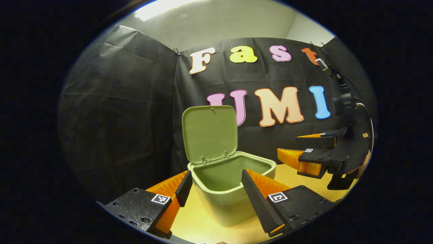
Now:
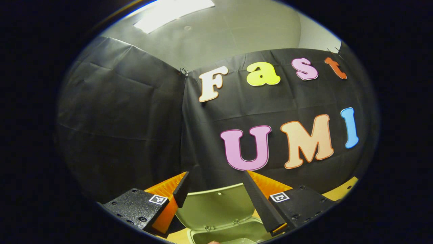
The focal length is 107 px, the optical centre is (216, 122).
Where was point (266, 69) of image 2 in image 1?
[246, 51]
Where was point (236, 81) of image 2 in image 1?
[221, 58]
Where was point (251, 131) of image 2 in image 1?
[231, 94]
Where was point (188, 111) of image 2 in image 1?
[179, 81]
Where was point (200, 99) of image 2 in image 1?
[190, 72]
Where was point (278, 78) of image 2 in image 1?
[256, 58]
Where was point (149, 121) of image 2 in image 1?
[150, 87]
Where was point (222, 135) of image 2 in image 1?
[208, 98]
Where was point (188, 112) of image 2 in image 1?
[179, 82]
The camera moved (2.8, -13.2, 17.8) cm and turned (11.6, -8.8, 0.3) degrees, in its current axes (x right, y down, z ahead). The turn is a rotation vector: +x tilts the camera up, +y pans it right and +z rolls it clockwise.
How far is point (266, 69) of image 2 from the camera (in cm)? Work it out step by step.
Same point in image 1: (246, 51)
Lens distortion: too large to triangulate
Depth: about 60.5 cm
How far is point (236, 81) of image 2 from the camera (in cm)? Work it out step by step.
Same point in image 1: (221, 58)
Lens distortion: too large to triangulate
Depth: about 68.7 cm
